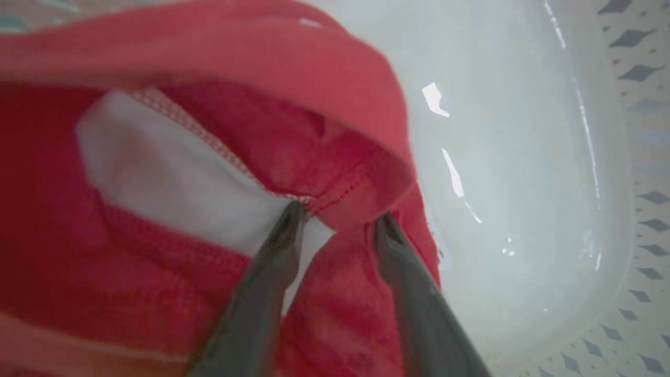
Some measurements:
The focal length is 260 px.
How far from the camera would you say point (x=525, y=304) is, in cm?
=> It's roughly 12.9 cm from the lens.
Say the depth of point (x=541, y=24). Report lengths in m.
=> It's about 0.104 m away.
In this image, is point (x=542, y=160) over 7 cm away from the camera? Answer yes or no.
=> yes
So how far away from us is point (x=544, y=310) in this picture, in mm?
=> Looks like 125 mm.
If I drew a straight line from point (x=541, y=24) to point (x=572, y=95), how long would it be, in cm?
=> roughly 3.3 cm
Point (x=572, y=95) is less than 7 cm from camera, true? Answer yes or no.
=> no
